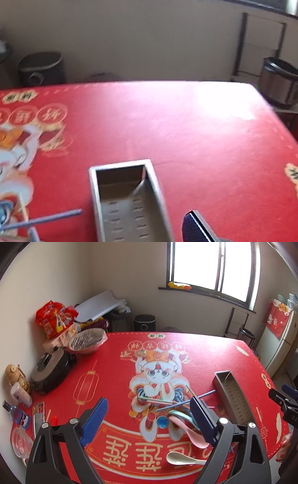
how far the spot at pixel (248, 145) from the bench at (210, 142)
Measure in mm. Format: JSON Answer: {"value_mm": 96}
depth from camera for the spot at pixel (12, 13)
Measure in mm. Format: JSON Answer: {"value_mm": 1092}
Which object, the spot at pixel (35, 195) or the spot at pixel (248, 145), has more distance to the camera? Format: JSON Answer: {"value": "spot at pixel (248, 145)"}
Find the distance between the bench at (210, 142) and the camera. Measure in mm. Format: JSON Answer: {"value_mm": 512}
